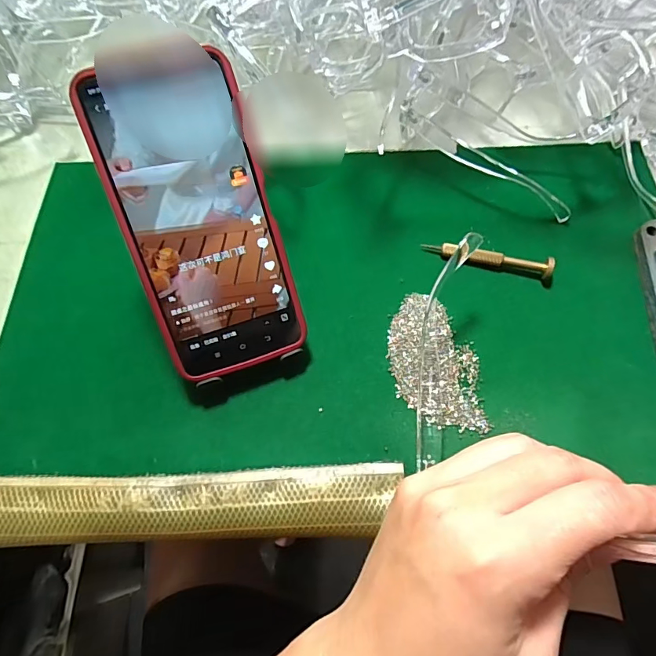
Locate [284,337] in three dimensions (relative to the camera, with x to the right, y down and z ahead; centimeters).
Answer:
(-2.7, 0.6, 27.2)

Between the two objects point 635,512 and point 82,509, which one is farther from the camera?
point 82,509

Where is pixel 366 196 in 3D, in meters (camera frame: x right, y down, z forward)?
(0.030, -0.103, 0.346)

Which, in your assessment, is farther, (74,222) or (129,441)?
(74,222)

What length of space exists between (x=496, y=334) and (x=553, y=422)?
64 millimetres

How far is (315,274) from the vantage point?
0.318m

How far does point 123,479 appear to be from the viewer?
0.848ft

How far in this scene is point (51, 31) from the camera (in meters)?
0.368

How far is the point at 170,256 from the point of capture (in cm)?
24.7

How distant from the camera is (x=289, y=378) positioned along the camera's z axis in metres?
0.287

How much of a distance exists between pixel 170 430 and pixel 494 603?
0.677ft

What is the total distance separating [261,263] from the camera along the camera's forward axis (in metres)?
0.259

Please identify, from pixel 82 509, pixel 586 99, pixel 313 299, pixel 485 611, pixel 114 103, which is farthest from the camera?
pixel 586 99

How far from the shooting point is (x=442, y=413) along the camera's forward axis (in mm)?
270

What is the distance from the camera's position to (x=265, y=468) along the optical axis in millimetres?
262

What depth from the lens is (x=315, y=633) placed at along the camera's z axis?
0.185m

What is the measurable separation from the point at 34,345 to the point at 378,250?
0.246m

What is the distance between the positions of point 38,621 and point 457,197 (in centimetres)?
77.6

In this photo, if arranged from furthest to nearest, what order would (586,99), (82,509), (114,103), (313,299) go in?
1. (586,99)
2. (313,299)
3. (82,509)
4. (114,103)

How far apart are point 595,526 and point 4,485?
29.6 centimetres

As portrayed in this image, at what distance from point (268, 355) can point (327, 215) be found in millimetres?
129

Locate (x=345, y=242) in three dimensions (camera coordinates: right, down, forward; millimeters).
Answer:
(13, -64, 330)

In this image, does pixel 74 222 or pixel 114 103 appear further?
pixel 74 222
